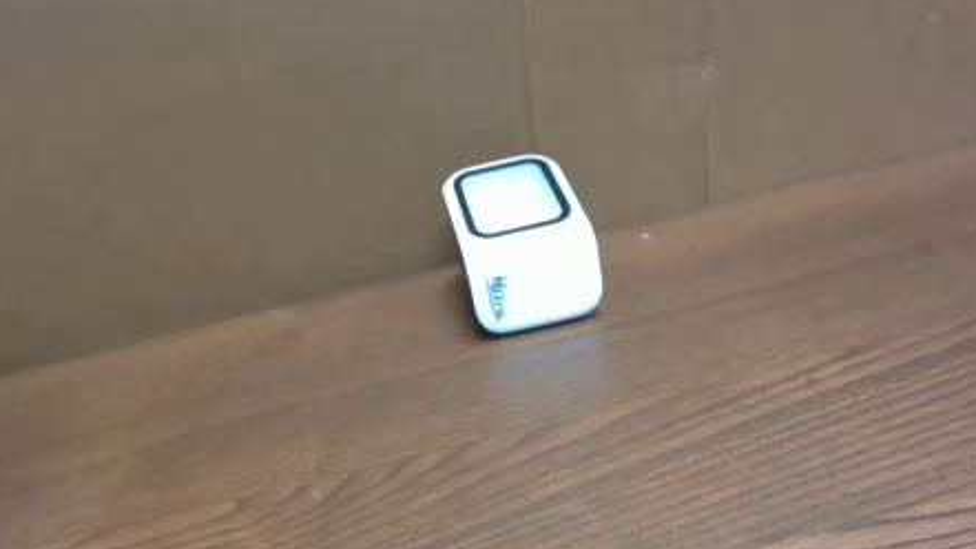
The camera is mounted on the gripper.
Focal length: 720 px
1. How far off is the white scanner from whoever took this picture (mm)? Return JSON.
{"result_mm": 481}
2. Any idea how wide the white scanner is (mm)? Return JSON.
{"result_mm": 89}
